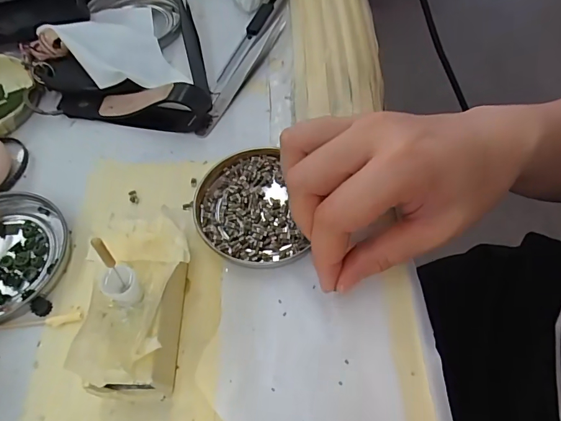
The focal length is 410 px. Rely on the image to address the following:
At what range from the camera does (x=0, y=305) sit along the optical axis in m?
0.223

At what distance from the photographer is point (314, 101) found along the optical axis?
11.26 inches

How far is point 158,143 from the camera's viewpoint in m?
0.279

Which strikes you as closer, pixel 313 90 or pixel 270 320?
pixel 270 320

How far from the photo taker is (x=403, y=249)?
0.198 meters

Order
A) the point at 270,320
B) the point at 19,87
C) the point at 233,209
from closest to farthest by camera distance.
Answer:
the point at 270,320
the point at 233,209
the point at 19,87

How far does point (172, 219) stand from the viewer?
20.9 centimetres

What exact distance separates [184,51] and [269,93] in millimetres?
77

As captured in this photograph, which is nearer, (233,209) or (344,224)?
(344,224)

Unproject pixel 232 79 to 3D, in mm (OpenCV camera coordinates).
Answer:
(-34, -94, 299)

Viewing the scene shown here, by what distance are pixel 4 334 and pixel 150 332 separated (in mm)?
94

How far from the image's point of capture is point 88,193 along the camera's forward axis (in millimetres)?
259

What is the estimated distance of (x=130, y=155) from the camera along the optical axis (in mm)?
274

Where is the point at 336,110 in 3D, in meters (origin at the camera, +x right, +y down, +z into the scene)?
(0.039, -0.068, 0.281)

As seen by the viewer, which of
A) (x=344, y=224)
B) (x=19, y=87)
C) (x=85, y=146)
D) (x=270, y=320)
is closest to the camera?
(x=344, y=224)

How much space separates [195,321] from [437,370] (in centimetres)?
12.5

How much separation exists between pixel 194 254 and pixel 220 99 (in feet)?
0.385

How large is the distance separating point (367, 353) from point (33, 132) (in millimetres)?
257

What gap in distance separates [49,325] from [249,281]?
0.344 ft

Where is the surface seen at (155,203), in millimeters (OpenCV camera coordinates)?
(-76, -4, 255)

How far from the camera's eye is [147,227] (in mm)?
206

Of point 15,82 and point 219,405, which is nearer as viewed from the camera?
point 219,405

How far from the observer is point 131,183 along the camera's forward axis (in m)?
0.260
